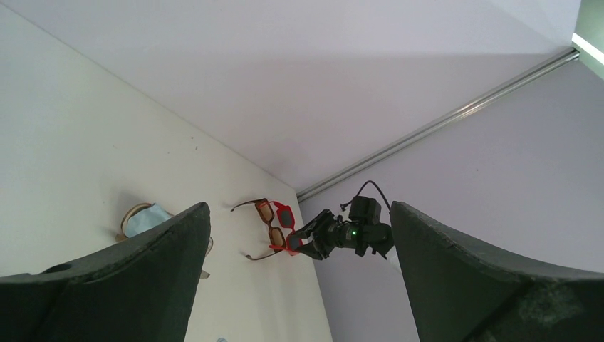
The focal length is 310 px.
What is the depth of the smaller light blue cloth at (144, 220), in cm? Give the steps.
Actual size ~ 6.3 cm
Edges: (125, 230), (164, 210)
Apparent size = sqrt((164 - 125)**2 + (230 - 210)**2) = 44 px
Distance from the camera = focal length * actual size / apparent size = 310 * 6.3 / 44 = 44.4 cm
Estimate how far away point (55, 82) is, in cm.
48.8
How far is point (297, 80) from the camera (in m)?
0.716
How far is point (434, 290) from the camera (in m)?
0.100
